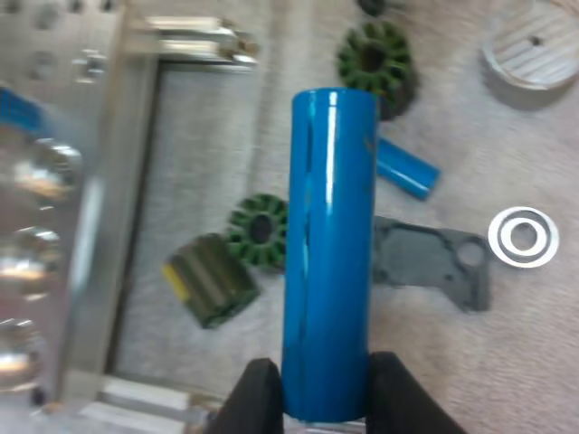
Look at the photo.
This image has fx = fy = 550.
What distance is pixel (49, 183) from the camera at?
Approximately 29.9 cm.
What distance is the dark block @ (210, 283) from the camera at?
Approximately 28.8 cm.
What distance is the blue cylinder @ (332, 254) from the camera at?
Approximately 8.2 cm.
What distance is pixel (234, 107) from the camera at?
Approximately 33.5 cm.
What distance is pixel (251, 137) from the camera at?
Approximately 32.9 cm.
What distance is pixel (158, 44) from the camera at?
Approximately 33.5 cm.
